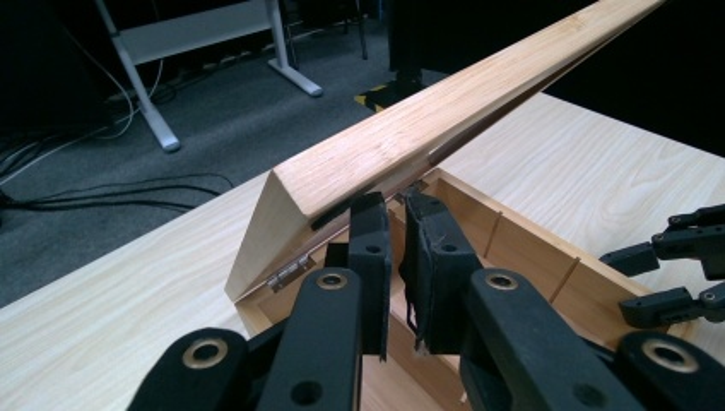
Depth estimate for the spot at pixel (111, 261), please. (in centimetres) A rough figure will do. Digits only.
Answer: 40
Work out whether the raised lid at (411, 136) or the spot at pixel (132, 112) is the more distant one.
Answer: spot at pixel (132, 112)
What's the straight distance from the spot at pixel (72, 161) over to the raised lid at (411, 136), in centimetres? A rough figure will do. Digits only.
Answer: 196
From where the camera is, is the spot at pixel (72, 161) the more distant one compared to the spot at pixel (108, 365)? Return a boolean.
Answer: True
